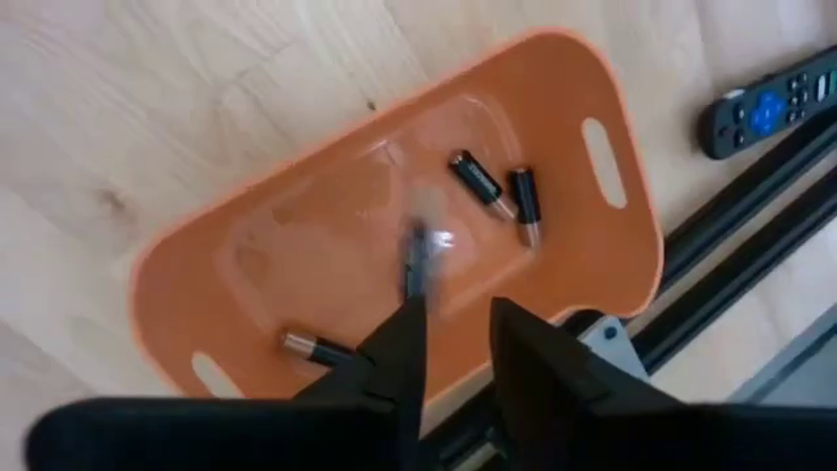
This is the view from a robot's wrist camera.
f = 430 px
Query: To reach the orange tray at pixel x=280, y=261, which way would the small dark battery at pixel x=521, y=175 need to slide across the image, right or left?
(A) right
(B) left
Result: (B)
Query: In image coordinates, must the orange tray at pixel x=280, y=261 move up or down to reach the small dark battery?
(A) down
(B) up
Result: (B)
